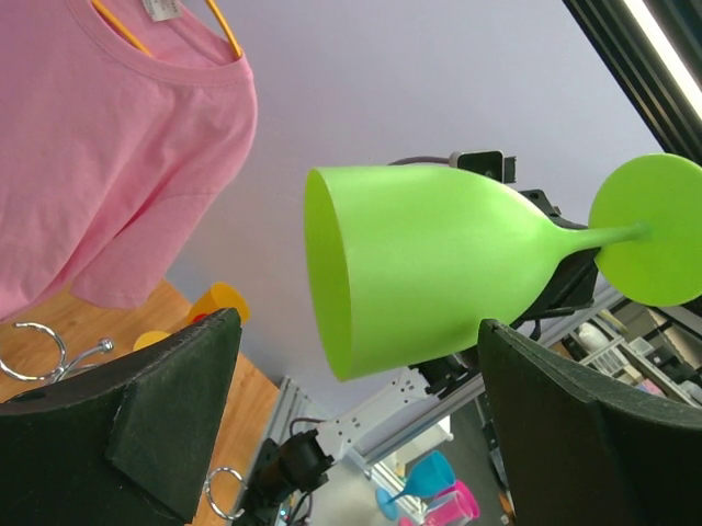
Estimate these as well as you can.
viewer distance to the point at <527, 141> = 32.9 in
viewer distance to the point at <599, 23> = 102.3 in
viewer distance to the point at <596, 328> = 228.0 in
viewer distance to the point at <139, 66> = 16.8 in
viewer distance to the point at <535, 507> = 3.8 in
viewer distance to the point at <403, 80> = 32.3 in
